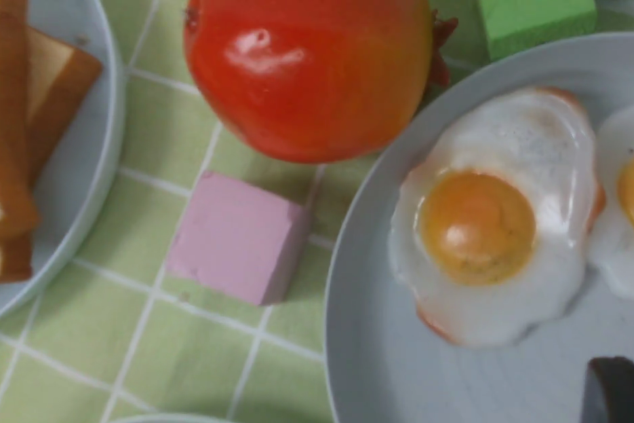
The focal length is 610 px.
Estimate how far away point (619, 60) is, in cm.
20.6
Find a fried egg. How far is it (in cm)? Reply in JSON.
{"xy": [499, 206], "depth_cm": 20.3}
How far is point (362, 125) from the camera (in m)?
0.180
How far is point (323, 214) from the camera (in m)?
0.233
